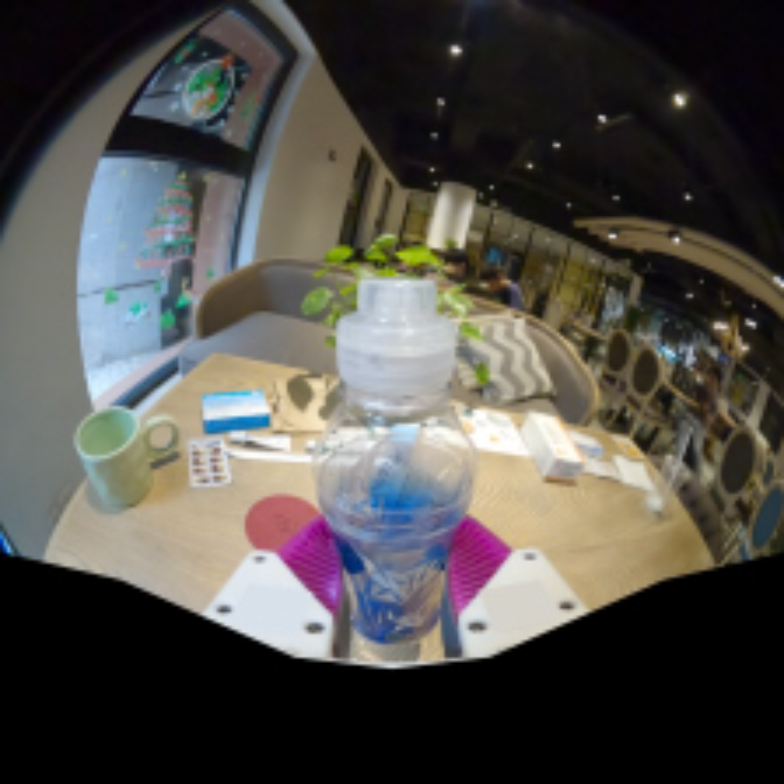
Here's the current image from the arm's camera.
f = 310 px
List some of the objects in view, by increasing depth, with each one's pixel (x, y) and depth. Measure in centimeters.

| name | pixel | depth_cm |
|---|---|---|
| red round coaster | [271, 523] | 29.1 |
| pill blister pack | [208, 463] | 33.3 |
| blue box | [222, 411] | 39.6 |
| white box | [547, 439] | 49.6 |
| zigzag patterned pillow | [509, 351] | 131.7 |
| grey sofa | [253, 313] | 139.2 |
| chair | [645, 379] | 213.5 |
| chair | [617, 348] | 255.7 |

